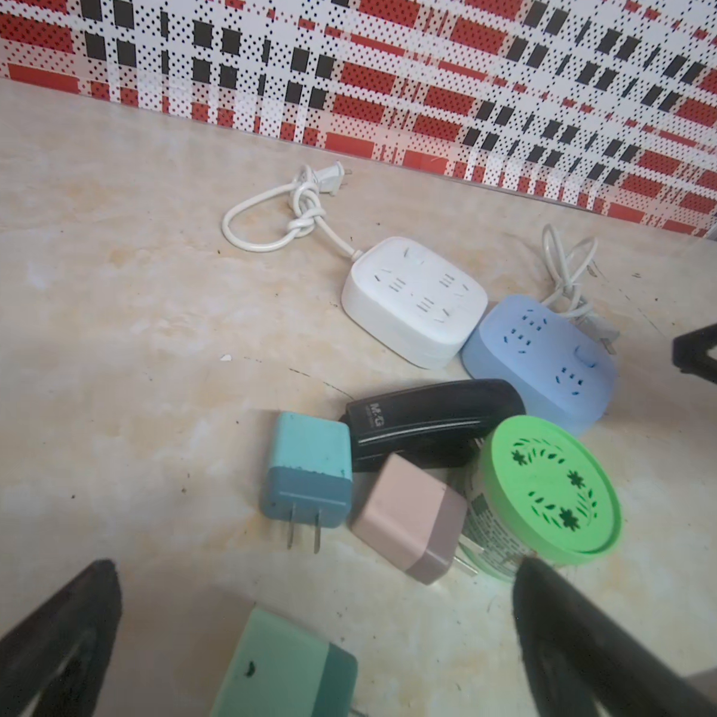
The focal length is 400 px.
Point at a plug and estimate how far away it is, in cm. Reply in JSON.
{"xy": [305, 494], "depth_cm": 18.7}
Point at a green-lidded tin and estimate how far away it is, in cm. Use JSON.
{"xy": [540, 494], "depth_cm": 19.1}
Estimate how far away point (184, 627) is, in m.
0.17
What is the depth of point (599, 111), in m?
0.56
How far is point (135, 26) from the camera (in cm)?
42.7
